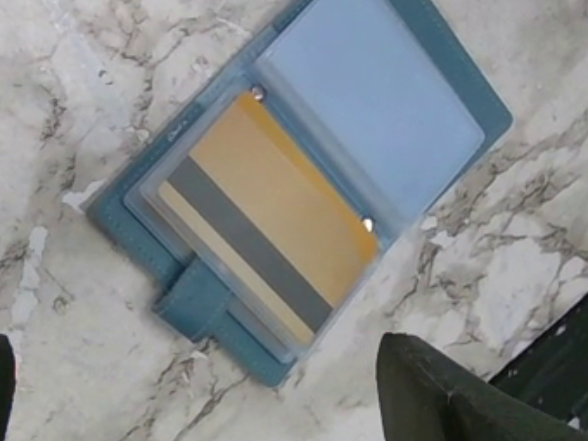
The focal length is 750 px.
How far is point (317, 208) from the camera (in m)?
0.29
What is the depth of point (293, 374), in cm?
31.1
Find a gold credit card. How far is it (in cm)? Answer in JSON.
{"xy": [248, 194], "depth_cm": 27.7}
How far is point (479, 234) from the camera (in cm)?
34.3
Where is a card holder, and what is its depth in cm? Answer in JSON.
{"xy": [350, 113], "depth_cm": 29.6}
